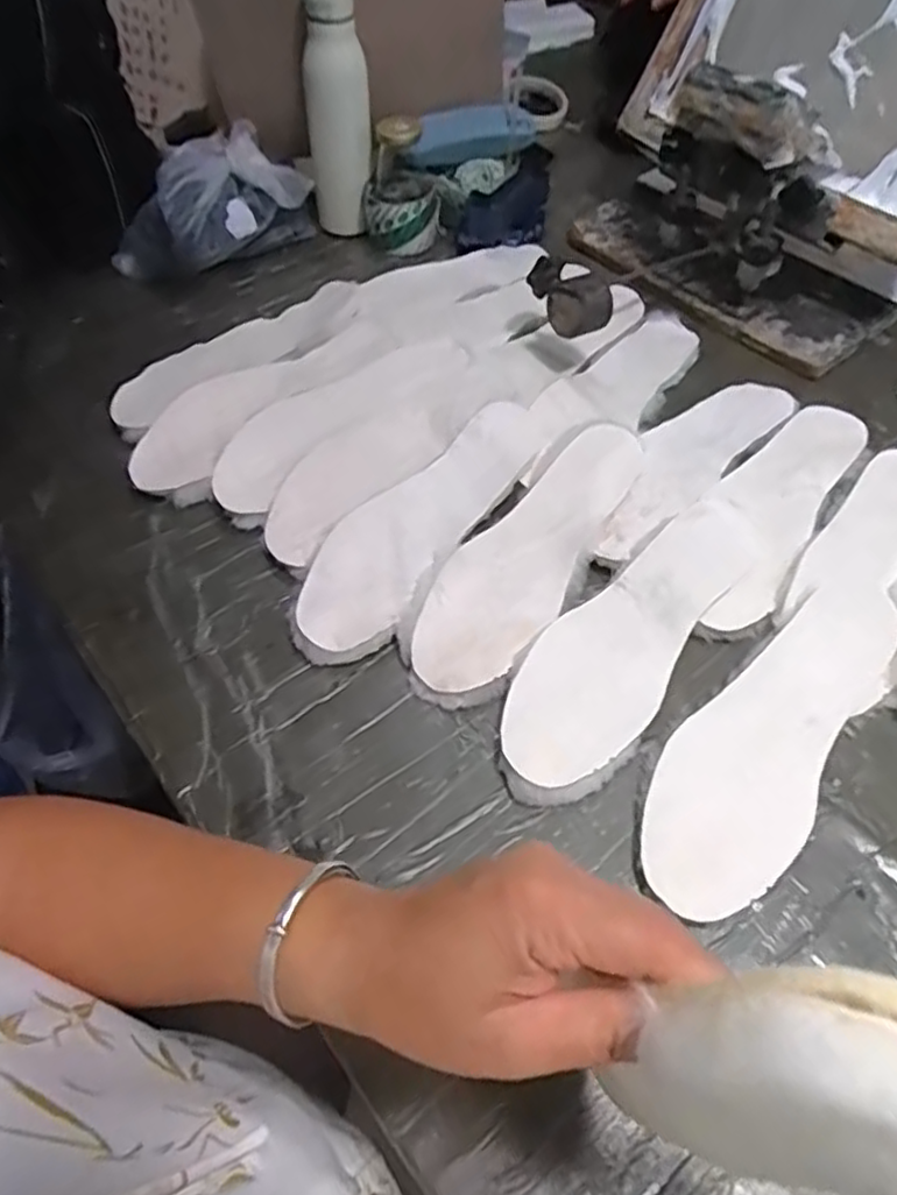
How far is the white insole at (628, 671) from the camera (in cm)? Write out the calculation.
Edge pixels: (715, 498), (519, 801)
True size ~ 25.3 cm
Size in pixels = sqrt((715 - 519)**2 + (801 - 498)**2) = 361 px
Focal length ~ 750 px
Distance from the camera = focal length * true size / size in pixels = 750 * 25.3 / 361 = 52.6 cm
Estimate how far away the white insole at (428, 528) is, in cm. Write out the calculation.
Edge pixels: (515, 404), (308, 660)
True size ~ 26.2 cm
Size in pixels = sqrt((515 - 308)**2 + (660 - 404)**2) = 329 px
Distance from the camera = focal length * true size / size in pixels = 750 * 26.2 / 329 = 59.7 cm
